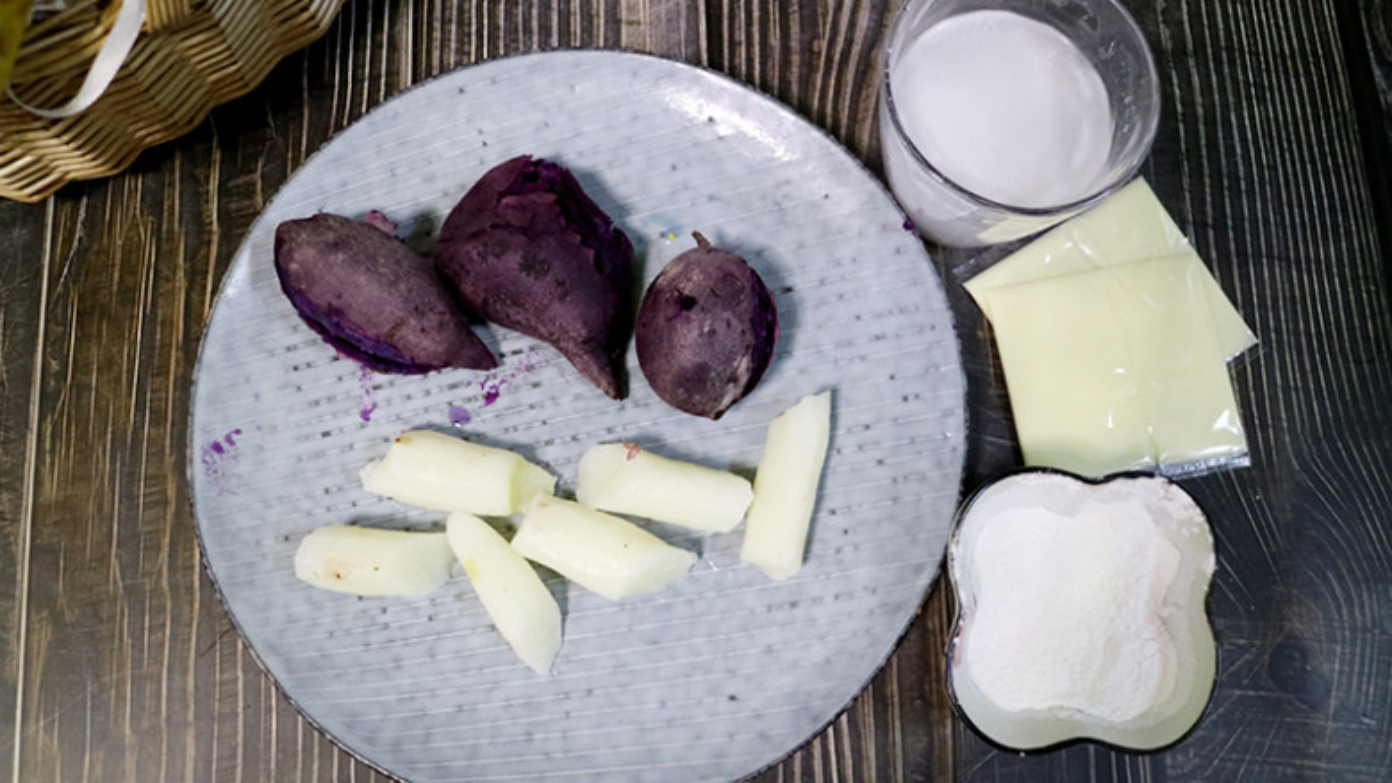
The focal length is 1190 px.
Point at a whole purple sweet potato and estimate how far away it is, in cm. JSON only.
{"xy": [543, 264], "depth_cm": 42.9}
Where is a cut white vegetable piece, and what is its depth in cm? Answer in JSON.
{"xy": [455, 475], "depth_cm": 44.1}
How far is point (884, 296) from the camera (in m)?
0.455
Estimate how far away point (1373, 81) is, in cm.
49.3
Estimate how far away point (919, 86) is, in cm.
45.1
